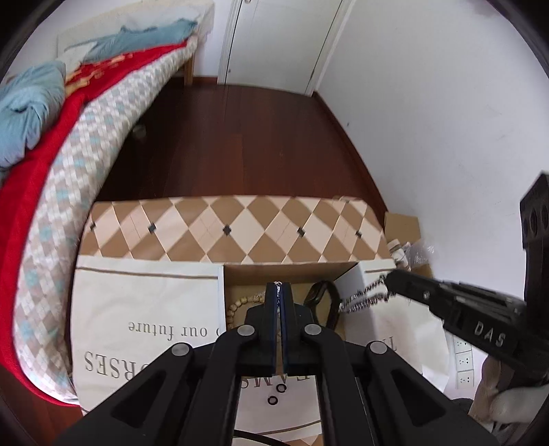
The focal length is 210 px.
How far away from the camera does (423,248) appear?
70.8cm

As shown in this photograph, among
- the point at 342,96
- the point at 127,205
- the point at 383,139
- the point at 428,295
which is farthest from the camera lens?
the point at 342,96

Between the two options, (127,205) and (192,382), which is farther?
(127,205)

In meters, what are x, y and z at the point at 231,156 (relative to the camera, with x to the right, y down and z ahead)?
(-0.236, -0.405, 1.051)

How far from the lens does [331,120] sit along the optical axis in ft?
5.027

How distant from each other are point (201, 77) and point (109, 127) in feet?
5.172

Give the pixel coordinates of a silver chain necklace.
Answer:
(364,297)

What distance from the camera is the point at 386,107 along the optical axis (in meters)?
0.936

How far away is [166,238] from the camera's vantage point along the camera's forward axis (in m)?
0.285

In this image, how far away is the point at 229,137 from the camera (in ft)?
3.713

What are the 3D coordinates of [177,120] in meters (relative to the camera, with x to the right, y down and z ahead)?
(-0.644, -0.738, 1.128)

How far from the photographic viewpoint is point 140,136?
3.163 feet

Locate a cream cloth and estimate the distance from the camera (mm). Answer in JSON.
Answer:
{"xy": [144, 309], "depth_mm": 227}

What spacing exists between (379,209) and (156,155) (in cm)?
125.8

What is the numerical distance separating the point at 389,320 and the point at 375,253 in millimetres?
130

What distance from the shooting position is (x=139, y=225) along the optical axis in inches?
11.08

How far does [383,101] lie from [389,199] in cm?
59.9

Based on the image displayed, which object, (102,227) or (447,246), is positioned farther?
(447,246)

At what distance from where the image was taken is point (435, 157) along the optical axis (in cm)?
68.9
